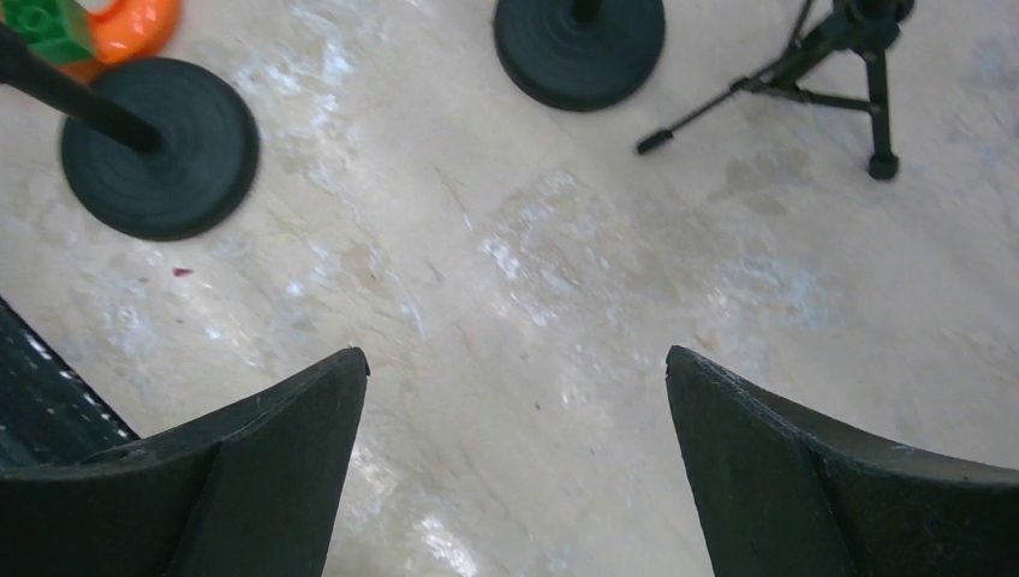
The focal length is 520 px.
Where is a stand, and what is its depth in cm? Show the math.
Pixel: (578, 47)
Edges: (499, 55), (659, 55)
Size in pixels = 659 − 499 = 160 px
True size ≈ 10.0 cm
Depth = focal length × true size ÷ size in pixels = 520 × 10.0 ÷ 160 = 32.5 cm
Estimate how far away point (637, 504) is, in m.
0.316
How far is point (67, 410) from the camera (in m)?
0.298
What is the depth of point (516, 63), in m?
0.320
